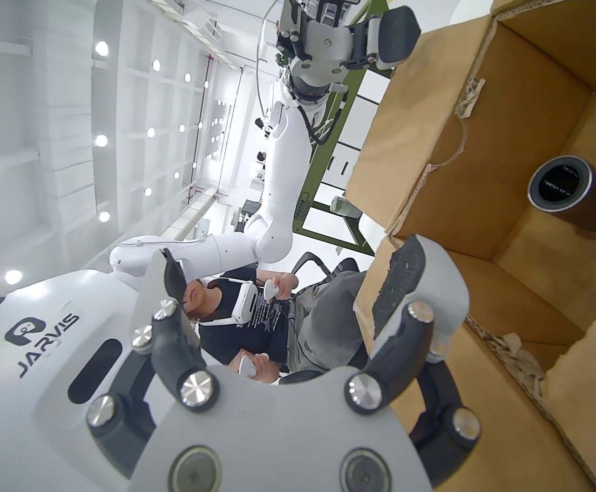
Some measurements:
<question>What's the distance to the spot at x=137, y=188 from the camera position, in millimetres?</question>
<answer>Close to 5004 millimetres.</answer>
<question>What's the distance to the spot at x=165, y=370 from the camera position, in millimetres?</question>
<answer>Close to 61 millimetres.</answer>
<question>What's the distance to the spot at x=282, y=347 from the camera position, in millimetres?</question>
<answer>Close to 909 millimetres.</answer>
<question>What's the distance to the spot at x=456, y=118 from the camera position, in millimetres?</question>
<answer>Close to 208 millimetres.</answer>
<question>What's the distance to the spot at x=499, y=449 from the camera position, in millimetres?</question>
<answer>Close to 103 millimetres.</answer>
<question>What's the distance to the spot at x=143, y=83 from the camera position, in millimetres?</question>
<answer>Close to 4342 millimetres.</answer>
